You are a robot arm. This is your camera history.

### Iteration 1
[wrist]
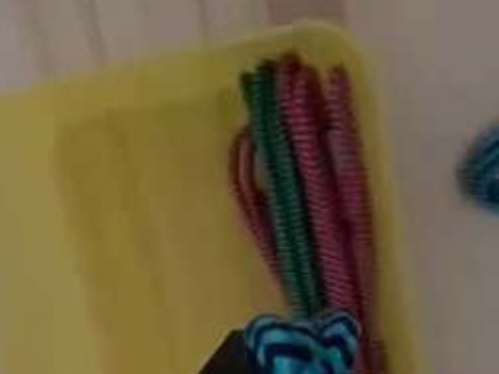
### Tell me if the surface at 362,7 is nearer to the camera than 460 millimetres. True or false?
True

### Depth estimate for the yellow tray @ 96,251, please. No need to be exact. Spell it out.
Two hundred forty-nine millimetres

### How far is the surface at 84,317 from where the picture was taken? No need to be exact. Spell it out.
Two hundred fifty-two millimetres

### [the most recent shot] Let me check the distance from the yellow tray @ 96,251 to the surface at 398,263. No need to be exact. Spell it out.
One hundred seventeen millimetres


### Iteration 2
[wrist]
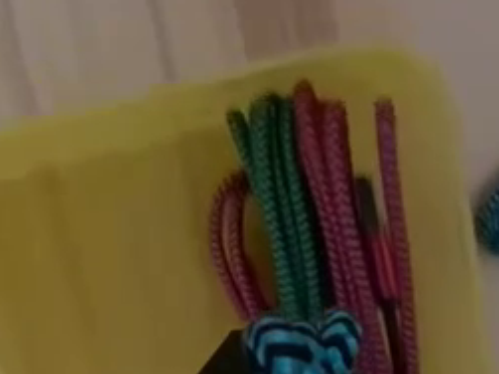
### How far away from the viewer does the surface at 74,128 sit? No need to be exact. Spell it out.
One hundred seventy-seven millimetres


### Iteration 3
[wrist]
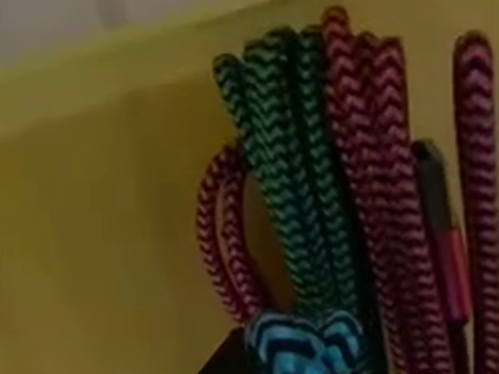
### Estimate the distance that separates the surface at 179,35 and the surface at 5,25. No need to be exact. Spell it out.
Thirty-three millimetres


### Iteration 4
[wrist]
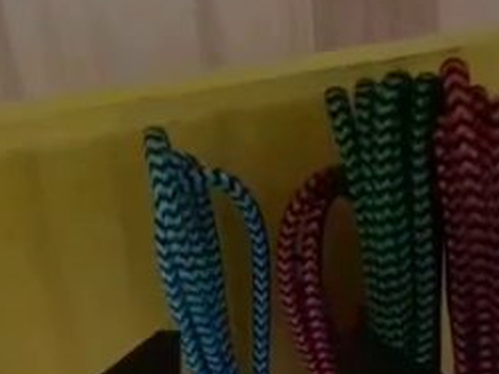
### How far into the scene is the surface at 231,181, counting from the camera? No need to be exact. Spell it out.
One hundred nineteen millimetres

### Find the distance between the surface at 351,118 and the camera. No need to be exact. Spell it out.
One hundred one millimetres

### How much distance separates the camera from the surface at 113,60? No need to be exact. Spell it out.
One hundred twenty-eight millimetres


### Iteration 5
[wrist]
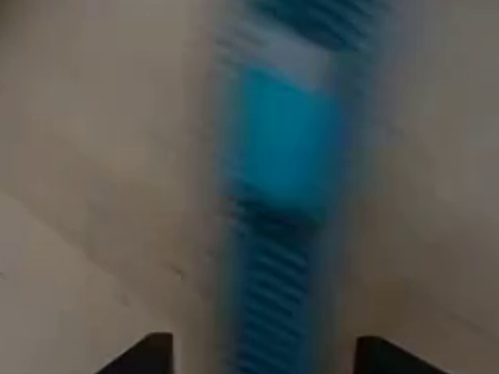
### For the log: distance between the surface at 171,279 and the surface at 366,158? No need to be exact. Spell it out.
Forty-one millimetres

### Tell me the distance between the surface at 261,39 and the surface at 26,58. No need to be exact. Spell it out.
Forty-three millimetres

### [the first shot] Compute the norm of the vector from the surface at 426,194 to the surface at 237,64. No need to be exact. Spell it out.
Eighty-four millimetres

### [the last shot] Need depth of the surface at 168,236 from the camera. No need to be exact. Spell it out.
One hundred eighteen millimetres

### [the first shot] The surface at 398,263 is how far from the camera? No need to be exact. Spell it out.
Two hundred forty-six millimetres

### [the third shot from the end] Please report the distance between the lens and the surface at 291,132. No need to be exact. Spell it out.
One hundred seven millimetres

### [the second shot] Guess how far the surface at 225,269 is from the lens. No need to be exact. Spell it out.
One hundred seventy-seven millimetres

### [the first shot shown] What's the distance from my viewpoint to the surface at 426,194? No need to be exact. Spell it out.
Two hundred forty-four millimetres

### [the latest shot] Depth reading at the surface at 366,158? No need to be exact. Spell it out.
One hundred fourteen millimetres

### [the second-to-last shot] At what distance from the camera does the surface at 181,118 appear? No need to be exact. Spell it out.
One hundred thirty-two millimetres

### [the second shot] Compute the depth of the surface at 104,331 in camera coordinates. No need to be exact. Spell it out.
One hundred eighty-one millimetres

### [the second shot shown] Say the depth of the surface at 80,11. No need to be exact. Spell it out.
One hundred seventy-seven millimetres

